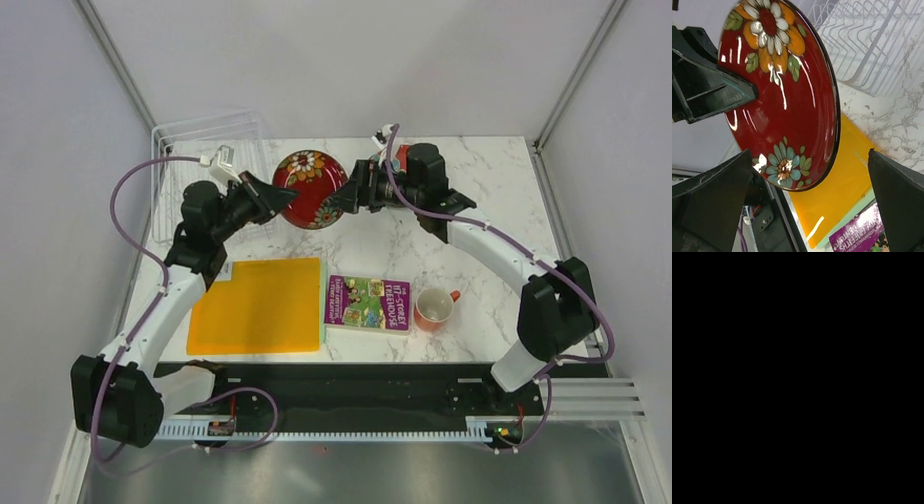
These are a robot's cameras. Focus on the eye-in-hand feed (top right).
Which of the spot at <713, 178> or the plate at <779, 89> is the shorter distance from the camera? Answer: spot at <713, 178>
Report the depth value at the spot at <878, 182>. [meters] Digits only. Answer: 0.123
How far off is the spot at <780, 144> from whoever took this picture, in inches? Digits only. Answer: 7.3
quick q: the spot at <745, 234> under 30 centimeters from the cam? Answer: No
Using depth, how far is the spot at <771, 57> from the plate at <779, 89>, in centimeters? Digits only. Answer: 2.6
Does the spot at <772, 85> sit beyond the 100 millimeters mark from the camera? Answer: Yes
